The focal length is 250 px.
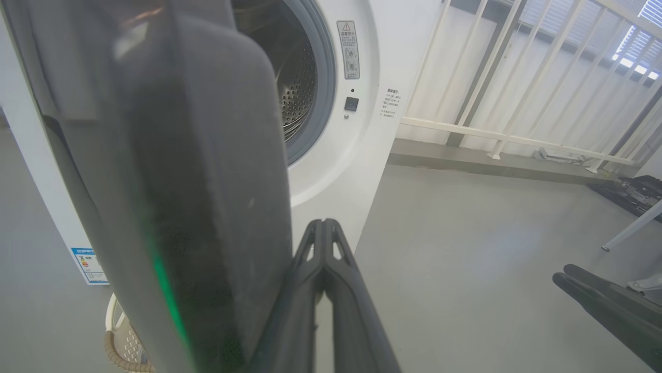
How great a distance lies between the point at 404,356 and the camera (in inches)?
20.71

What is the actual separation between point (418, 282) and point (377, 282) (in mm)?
122

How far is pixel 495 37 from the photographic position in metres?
1.19

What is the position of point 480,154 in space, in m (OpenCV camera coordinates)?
(0.957, -0.172, 1.611)

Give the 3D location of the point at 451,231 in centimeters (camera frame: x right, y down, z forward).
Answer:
(45.3, 18.5, 94.6)

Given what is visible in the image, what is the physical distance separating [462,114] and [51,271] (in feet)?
5.74

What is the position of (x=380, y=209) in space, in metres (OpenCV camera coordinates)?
(0.195, 0.109, 0.989)

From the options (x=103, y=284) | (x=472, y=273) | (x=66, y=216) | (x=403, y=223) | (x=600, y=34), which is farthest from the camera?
(x=600, y=34)

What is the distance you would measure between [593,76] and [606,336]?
1338mm

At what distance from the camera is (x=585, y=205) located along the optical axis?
1.40 meters

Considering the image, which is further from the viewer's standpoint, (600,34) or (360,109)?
(600,34)

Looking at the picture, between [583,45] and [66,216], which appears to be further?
[583,45]

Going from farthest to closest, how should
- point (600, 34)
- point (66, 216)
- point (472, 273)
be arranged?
point (600, 34) → point (472, 273) → point (66, 216)

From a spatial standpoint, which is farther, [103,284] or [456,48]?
[456,48]

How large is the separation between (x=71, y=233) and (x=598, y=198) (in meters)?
2.41

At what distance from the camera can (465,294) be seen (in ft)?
2.30

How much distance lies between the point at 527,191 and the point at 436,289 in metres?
1.11

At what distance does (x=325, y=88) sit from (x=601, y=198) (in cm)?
211.2

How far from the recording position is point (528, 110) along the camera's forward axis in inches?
53.29

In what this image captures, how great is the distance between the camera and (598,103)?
1379 millimetres

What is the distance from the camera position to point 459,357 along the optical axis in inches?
21.50

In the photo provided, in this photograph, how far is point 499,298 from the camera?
27.97 inches

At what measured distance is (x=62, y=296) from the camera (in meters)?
0.49
